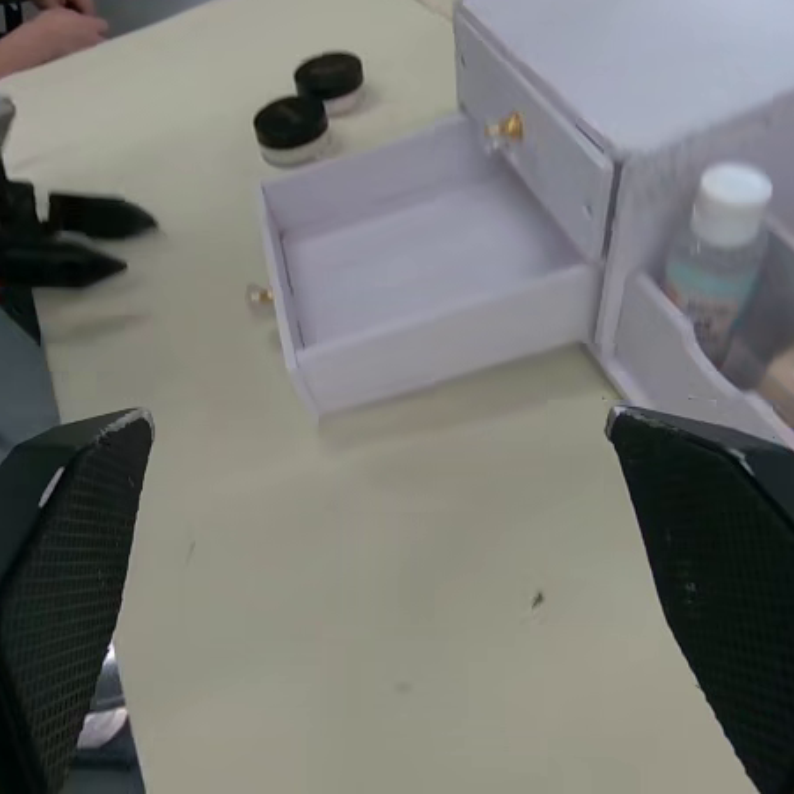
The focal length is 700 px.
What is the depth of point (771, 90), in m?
0.247
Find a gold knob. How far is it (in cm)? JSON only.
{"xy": [511, 129], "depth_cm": 31.2}
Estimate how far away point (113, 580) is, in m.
0.084
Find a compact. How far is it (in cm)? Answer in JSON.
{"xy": [293, 125], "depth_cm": 46.9}
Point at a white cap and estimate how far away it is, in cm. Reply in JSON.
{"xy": [735, 194], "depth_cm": 23.0}
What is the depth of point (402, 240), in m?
0.408
